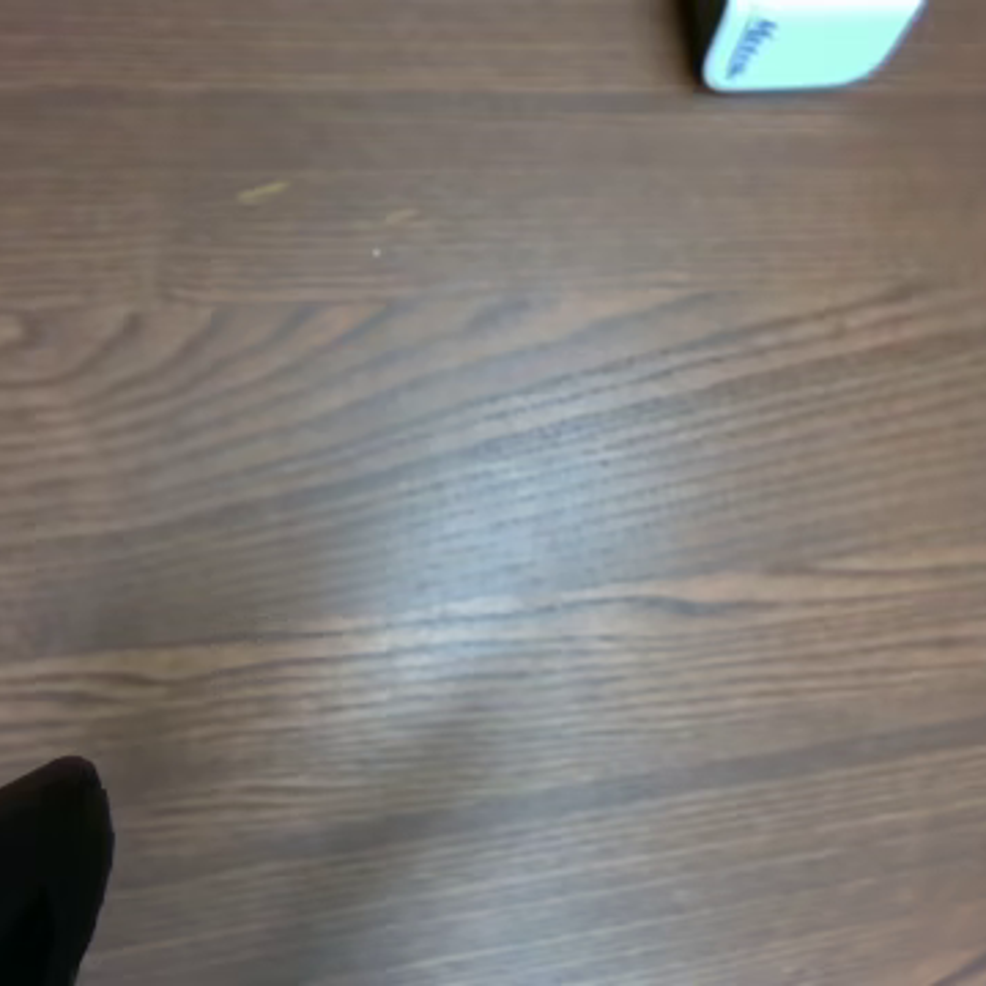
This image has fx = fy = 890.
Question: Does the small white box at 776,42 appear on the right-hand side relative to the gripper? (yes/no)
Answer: yes

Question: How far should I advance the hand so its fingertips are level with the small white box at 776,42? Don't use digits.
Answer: three hundred forty millimetres

